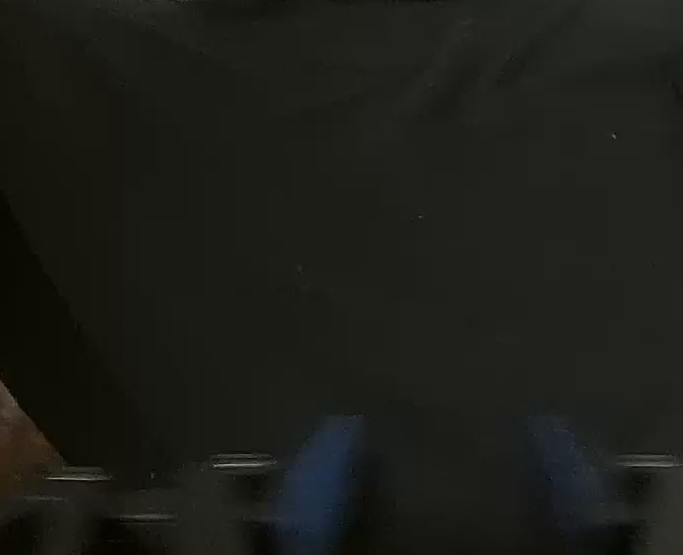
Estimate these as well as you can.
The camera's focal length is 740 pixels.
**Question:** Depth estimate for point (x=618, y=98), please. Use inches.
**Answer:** Point (x=618, y=98) has a depth from the camera of 15.6 inches.

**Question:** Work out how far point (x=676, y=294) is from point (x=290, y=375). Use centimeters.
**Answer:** Going straight from point (x=676, y=294) to point (x=290, y=375) covers 16.2 centimeters.

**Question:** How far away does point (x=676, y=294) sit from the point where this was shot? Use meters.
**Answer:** The depth of point (x=676, y=294) is 0.283 meters.

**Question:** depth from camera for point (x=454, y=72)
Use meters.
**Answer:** Point (x=454, y=72) appears at a camera distance of 0.407 meters.

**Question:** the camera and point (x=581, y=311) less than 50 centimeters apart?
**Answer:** yep

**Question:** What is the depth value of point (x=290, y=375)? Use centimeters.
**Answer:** The camera sees point (x=290, y=375) at a depth of 22.2 centimeters.

